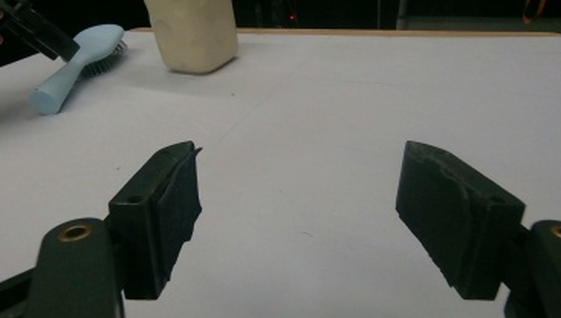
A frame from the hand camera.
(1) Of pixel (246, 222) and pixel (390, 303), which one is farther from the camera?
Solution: pixel (246, 222)
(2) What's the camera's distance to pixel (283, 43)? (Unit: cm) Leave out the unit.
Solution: 47
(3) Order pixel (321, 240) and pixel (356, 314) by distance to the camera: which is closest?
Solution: pixel (356, 314)
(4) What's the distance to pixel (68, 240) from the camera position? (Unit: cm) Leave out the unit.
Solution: 6
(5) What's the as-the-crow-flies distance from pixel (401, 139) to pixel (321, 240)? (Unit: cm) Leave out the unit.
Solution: 11
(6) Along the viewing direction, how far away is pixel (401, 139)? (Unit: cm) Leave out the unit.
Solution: 25
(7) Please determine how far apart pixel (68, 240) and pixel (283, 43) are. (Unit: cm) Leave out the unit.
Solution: 44
